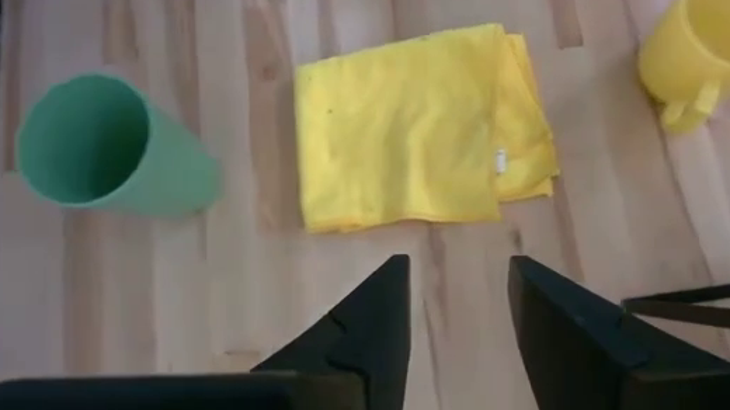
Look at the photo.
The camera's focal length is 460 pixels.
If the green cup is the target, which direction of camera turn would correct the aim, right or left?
Left.
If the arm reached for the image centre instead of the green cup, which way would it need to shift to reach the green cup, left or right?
Left.
